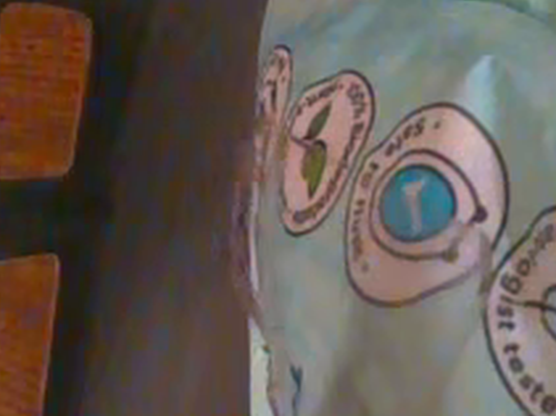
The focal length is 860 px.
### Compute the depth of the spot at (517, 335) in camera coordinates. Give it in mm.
72 mm.

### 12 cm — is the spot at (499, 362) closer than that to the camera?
Yes.

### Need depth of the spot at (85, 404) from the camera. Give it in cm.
13.9 cm.

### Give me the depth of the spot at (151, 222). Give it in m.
0.136 m.

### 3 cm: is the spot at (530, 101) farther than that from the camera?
Yes.

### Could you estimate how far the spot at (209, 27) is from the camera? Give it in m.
0.127 m.

